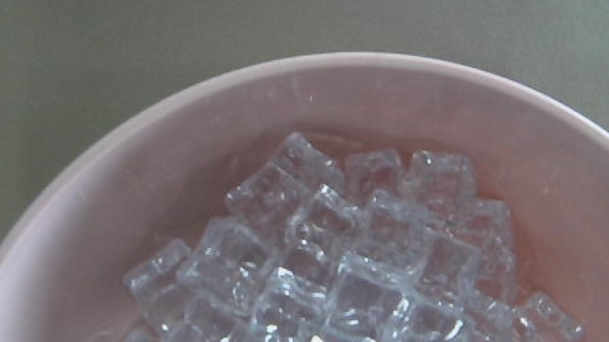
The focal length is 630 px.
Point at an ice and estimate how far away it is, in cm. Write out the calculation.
Location: (232, 263)
Edges: (211, 295), (249, 230)
Size in pixels = √((249 - 211)² + (295 - 230)²) = 75 px
Actual size ≈ 2.4 cm
Distance from the camera = focal length · actual size / size in pixels = 630 · 2.4 / 75 = 20.2 cm
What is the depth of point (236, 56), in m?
0.254
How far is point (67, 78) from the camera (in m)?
0.253
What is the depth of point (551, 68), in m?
0.255
